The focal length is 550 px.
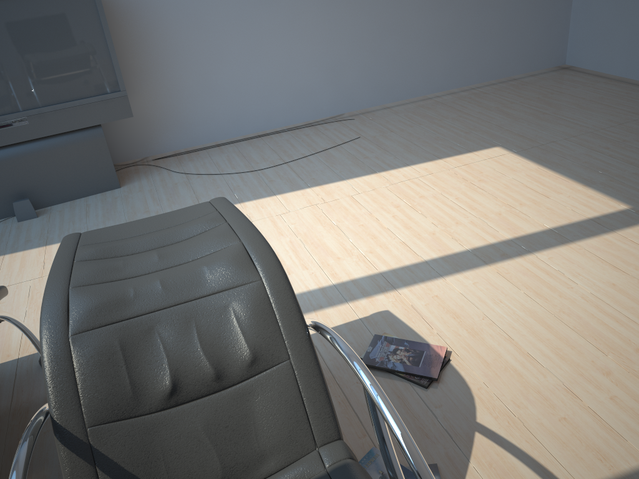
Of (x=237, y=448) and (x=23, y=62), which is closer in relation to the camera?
(x=237, y=448)

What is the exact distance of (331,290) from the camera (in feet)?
9.01

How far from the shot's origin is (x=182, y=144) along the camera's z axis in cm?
475

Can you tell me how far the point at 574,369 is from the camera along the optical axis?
2118 millimetres

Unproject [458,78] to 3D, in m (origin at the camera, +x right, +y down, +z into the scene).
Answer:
(1.37, -1.59, 5.45)

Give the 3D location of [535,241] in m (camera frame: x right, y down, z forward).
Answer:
(1.15, 0.01, 2.94)

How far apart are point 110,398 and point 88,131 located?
120 inches

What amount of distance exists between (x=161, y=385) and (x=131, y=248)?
59 cm

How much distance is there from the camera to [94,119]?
4.00 meters

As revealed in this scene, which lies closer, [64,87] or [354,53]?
[64,87]

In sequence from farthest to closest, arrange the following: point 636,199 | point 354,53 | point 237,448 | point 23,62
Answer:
point 354,53, point 23,62, point 636,199, point 237,448

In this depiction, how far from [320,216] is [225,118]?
5.90ft

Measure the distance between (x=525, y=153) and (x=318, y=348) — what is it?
8.01 ft

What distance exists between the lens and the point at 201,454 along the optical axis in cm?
145

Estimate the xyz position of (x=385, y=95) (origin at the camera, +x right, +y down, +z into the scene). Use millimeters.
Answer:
(623, -1362, 5239)

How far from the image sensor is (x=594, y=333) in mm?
2281

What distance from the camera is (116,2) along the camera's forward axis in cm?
412

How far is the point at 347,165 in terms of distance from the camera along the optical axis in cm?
415

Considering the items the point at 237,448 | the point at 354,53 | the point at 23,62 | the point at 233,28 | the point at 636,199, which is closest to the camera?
the point at 237,448

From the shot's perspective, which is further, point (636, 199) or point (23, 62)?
point (23, 62)

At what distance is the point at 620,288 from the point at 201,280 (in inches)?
75.7

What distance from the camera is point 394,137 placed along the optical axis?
4570 millimetres

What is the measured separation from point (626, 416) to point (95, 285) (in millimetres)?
1811
